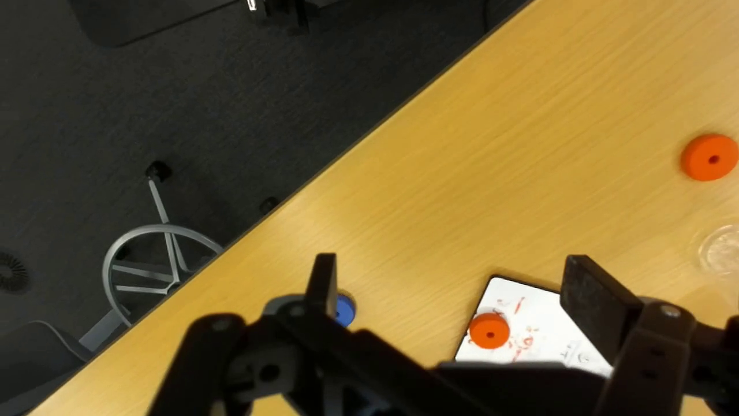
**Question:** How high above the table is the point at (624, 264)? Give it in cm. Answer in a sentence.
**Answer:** It's 0.0 cm up.

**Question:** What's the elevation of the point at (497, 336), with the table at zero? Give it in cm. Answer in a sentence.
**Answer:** Its height is 1.7 cm.

